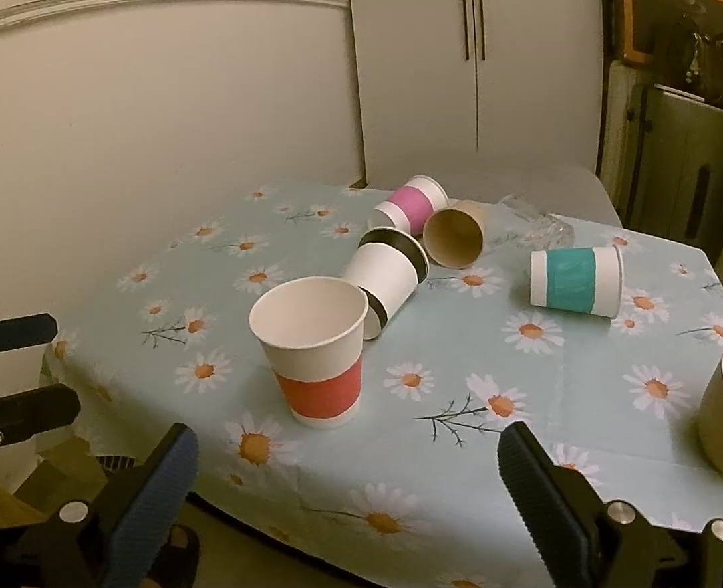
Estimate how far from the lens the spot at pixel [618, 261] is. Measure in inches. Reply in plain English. Roughly 12.8 in from the viewpoint.
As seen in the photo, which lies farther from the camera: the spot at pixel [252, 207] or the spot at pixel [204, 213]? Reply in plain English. The more distant is the spot at pixel [204, 213].
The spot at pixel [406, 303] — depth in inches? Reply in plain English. It's roughly 16.0 in from the lens.
